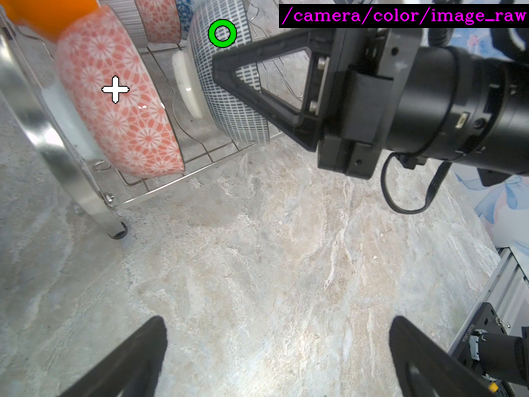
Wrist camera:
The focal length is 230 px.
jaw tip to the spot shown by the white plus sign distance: 14.9 cm
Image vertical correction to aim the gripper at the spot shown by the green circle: up
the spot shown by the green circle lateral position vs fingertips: 3.4 cm left
